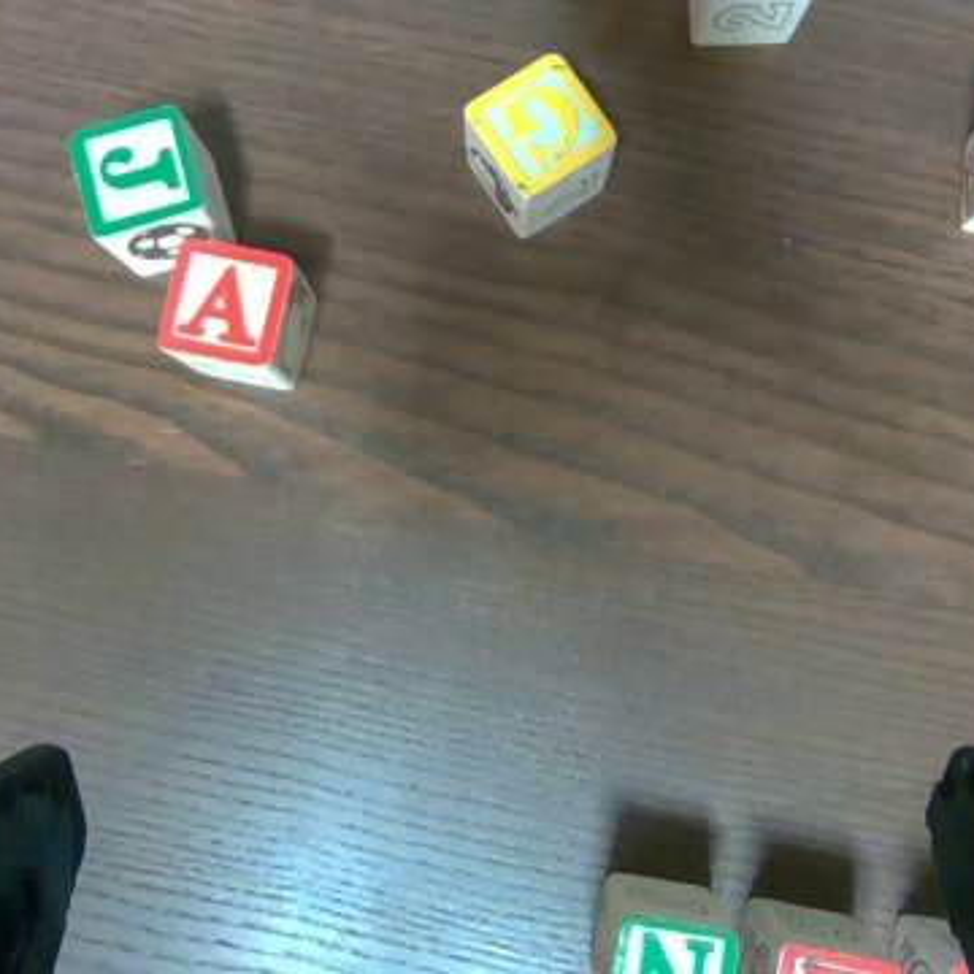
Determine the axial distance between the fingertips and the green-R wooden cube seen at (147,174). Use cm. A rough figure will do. 17
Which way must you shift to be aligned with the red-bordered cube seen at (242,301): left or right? left
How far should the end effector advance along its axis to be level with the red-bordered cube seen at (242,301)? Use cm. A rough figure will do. 15
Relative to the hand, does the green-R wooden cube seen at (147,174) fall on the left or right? left
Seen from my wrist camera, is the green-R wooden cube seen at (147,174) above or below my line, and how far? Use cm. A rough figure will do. up 5
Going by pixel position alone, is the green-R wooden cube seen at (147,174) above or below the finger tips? above
